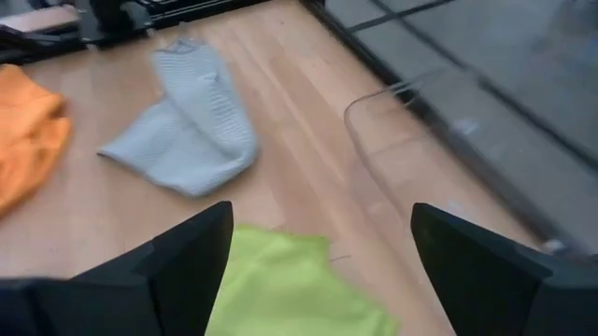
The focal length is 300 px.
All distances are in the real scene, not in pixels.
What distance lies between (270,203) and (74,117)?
345mm

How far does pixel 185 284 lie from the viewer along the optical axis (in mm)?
73

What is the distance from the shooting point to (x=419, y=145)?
42.2cm

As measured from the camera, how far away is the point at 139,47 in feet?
1.85

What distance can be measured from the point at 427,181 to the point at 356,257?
0.457ft

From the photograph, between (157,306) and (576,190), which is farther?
(576,190)

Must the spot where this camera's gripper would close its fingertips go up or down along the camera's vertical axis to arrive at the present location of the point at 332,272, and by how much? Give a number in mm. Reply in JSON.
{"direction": "down", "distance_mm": 93}

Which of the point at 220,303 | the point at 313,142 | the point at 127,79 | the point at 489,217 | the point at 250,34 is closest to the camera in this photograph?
the point at 220,303

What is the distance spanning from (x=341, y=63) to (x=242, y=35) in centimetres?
20.1

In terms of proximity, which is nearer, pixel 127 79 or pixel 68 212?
pixel 68 212

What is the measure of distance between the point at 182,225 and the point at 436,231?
0.08 metres

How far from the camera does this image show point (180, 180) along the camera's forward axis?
1.259 feet

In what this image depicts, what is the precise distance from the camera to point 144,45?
1.865 feet

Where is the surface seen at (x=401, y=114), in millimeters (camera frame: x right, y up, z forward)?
(153, 81, 456)

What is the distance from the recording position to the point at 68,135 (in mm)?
441

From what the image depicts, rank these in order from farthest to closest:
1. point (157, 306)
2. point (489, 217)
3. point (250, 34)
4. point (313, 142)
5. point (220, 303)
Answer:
point (250, 34) > point (313, 142) > point (489, 217) > point (220, 303) > point (157, 306)

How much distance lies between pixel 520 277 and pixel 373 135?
1.255 feet

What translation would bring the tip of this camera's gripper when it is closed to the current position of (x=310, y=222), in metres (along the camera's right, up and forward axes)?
(0.003, -0.045, 0.252)

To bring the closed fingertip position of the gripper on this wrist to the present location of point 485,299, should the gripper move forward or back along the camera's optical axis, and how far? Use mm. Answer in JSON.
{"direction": "back", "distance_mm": 34}

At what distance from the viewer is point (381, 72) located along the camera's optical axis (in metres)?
0.50

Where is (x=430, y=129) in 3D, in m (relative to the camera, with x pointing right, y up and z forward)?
(0.188, 0.056, 0.435)

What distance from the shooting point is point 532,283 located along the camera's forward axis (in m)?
0.06

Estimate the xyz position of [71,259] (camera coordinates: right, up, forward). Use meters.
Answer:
(-0.255, -0.103, 0.339)

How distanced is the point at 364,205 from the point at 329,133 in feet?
0.40

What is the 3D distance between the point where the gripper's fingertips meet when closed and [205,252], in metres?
0.04

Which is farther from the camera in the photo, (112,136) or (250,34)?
(250,34)

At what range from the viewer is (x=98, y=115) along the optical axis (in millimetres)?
466
